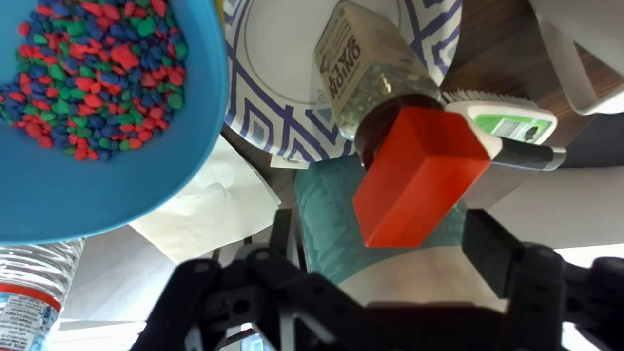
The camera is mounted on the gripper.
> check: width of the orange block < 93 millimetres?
yes
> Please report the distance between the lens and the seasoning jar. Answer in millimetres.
165 millimetres
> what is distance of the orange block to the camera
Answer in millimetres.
126 millimetres
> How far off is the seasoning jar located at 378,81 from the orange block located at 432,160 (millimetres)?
56 millimetres
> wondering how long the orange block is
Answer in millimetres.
67 millimetres
